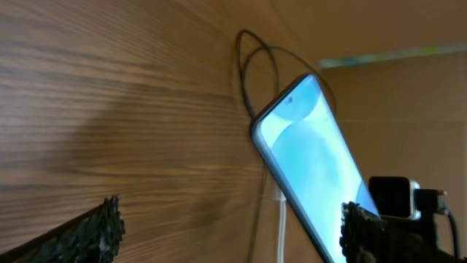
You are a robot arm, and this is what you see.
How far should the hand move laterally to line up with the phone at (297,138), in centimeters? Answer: Maybe 3.9 centimeters to the right.
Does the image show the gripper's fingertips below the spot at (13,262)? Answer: No.
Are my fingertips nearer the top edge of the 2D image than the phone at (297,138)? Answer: No.
